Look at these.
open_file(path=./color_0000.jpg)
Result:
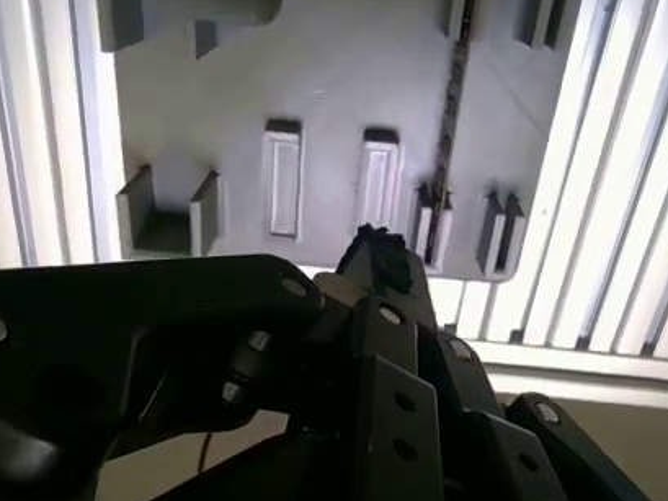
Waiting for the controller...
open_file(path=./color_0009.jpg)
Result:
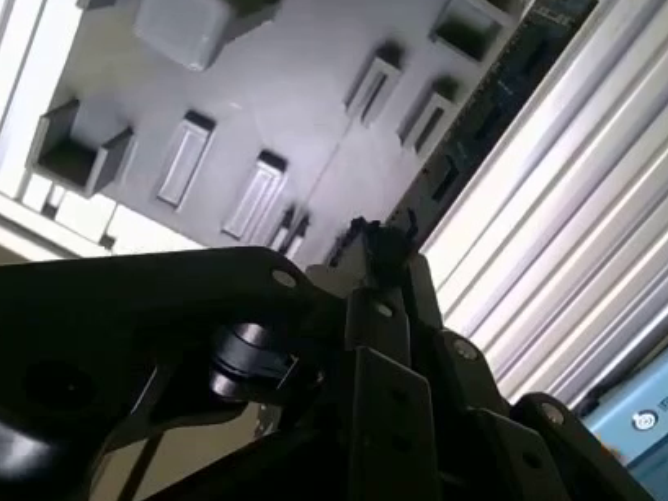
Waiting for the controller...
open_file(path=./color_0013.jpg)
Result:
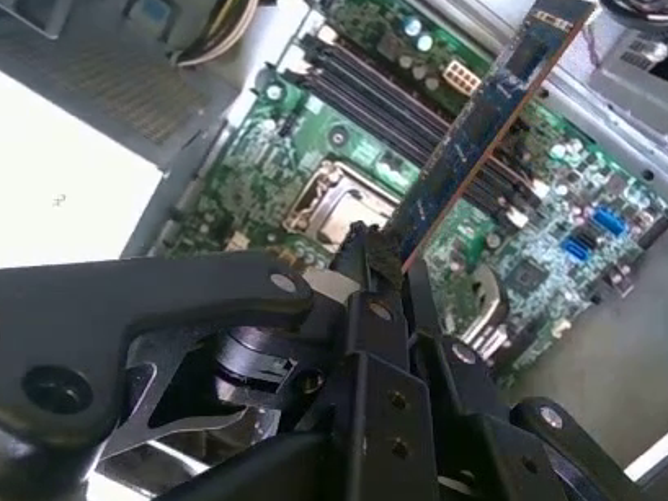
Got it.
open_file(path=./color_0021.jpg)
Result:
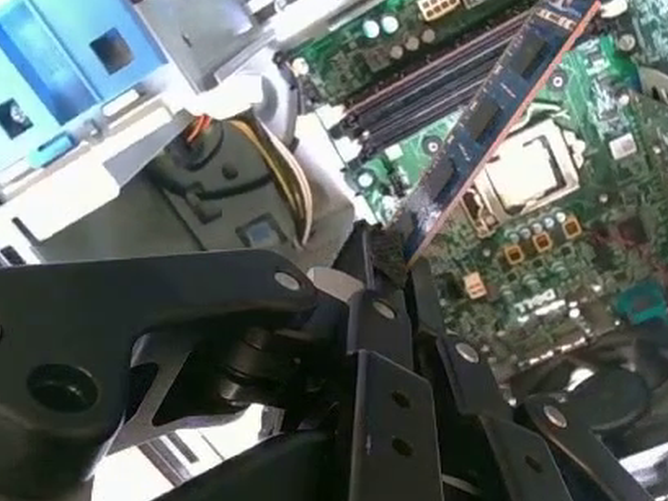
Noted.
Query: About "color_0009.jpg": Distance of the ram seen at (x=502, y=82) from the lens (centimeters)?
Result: Roughly 14.4 cm
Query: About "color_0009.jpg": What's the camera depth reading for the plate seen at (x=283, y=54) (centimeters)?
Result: Roughly 36.5 cm
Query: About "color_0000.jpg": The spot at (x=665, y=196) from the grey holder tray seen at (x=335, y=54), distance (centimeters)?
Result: Roughly 18.3 cm
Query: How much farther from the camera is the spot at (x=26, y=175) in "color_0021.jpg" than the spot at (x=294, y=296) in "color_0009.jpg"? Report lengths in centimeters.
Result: 13.0 cm
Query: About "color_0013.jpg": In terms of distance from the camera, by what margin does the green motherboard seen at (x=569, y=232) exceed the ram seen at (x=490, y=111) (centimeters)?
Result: Roughly 23.9 cm
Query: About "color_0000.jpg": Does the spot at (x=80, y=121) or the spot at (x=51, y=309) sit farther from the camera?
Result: The spot at (x=80, y=121)
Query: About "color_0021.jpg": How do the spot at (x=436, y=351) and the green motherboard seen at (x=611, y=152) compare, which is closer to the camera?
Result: The spot at (x=436, y=351)
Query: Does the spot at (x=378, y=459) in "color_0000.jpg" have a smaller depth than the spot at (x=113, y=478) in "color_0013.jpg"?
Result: Yes
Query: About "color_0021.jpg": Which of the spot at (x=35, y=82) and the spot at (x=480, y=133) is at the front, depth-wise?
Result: The spot at (x=480, y=133)
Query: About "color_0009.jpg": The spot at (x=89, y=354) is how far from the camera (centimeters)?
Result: Roughly 7.7 cm
